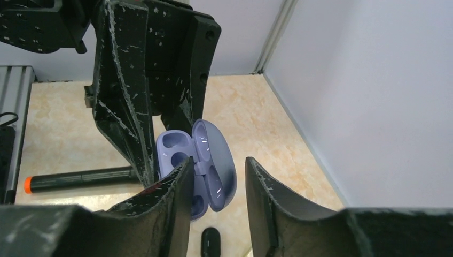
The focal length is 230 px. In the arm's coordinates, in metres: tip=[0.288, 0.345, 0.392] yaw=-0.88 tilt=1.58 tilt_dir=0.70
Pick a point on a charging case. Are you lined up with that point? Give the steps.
Charging case: pixel (205, 145)
Where the gripper would land if lowered vertically: (220, 162)
Gap right in the image ≈ -0.010 m
Gap up in the image ≈ 0.013 m
Image right, in the arm's axes = (cos(yaw), sin(yaw)) = (cos(-0.88), sin(-0.88)) = (0.637, -0.771)
Image up, in the arm's axes = (-sin(yaw), cos(yaw)) = (0.771, 0.637)
Move = gap right * image right + gap up * image up = -0.010 * (0.637, -0.771) + 0.013 * (0.771, 0.637) = (0.004, 0.016) m
New position = tip + move = (0.288, 0.345) + (0.004, 0.016) = (0.292, 0.361) m
Length of the move = sqrt(0.004^2 + 0.016^2) = 0.016 m
Lined up (within 0.02 m)? 0.016 < 0.02, so yes
